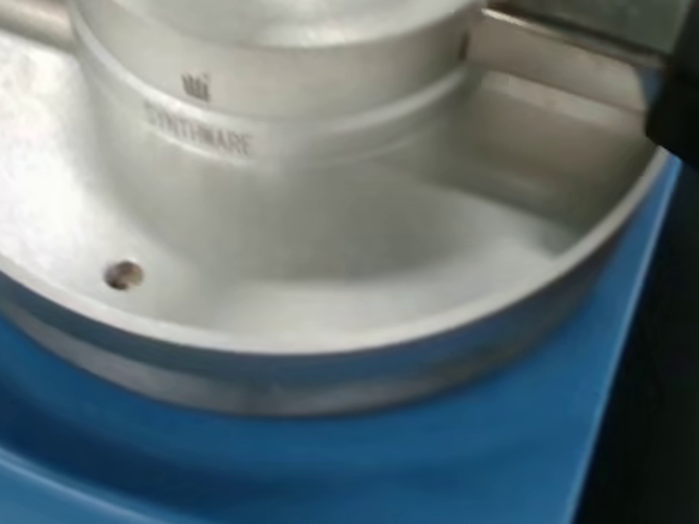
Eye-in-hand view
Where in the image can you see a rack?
no rack visible
